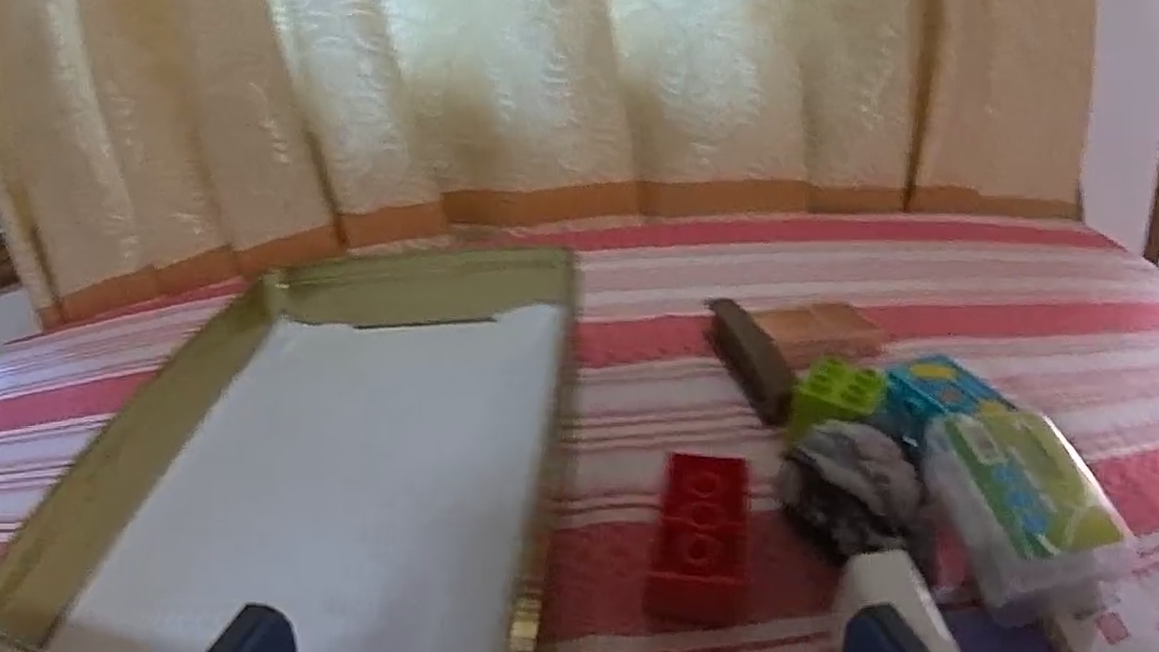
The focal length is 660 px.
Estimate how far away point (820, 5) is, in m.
0.435
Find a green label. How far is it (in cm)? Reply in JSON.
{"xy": [1024, 510], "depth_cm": 16.2}
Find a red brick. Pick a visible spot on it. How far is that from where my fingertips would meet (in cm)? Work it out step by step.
Where the fingertips would meet: pixel (564, 594), depth ≈ 13.1 cm
Red brick: pixel (696, 536), depth ≈ 20.8 cm
Forward = object depth - fingertip depth = 20.8 - 13.1 = 7.7 cm
Right of the fingertips ≈ 4.2 cm
Down from the fingertips ≈ 0.2 cm
Total distance = √(forward² + right² + down²) = √(7.7² + 4.2² + 0.2²) = 8.8 cm
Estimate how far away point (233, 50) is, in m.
0.391
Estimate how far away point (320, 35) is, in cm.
38.9
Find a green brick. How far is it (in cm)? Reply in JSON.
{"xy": [839, 387], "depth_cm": 24.6}
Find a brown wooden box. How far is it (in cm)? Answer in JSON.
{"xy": [807, 331], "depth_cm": 33.0}
